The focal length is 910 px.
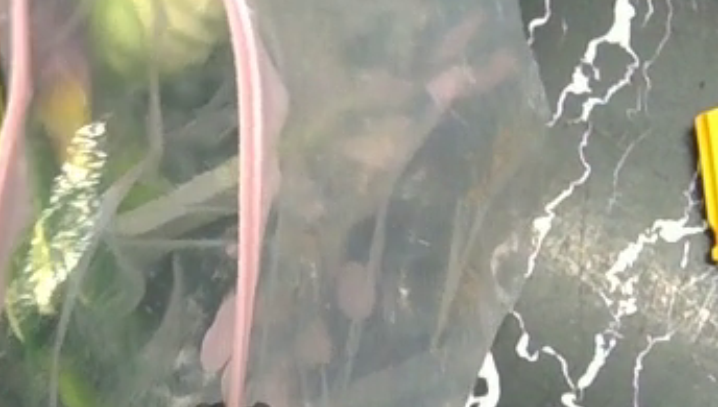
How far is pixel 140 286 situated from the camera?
0.179 meters

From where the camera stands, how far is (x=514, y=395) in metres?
0.428

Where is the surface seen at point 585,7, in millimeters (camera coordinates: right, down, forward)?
(105, -92, 459)

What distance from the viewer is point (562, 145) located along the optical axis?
447 mm

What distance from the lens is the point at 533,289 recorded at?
437 mm

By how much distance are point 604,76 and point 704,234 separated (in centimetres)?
8.7

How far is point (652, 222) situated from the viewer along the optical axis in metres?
0.435

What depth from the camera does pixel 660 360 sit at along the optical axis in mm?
423

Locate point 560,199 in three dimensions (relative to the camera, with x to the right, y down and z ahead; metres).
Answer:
(0.093, -0.001, 0.443)

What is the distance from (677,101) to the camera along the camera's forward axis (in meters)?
0.444

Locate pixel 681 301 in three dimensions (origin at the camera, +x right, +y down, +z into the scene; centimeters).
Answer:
(14.4, 4.5, 42.6)

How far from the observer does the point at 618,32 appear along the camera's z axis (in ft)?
1.489

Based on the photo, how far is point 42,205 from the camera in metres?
0.176
